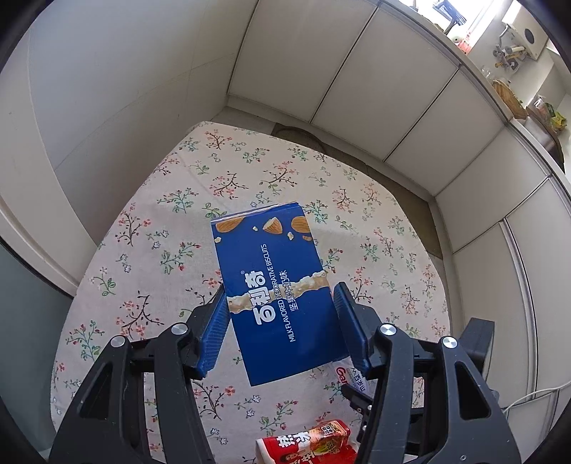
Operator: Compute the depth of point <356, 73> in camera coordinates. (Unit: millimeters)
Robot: 649 mm
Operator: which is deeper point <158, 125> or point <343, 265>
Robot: point <158, 125>
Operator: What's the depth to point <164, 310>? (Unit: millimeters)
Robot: 200 mm
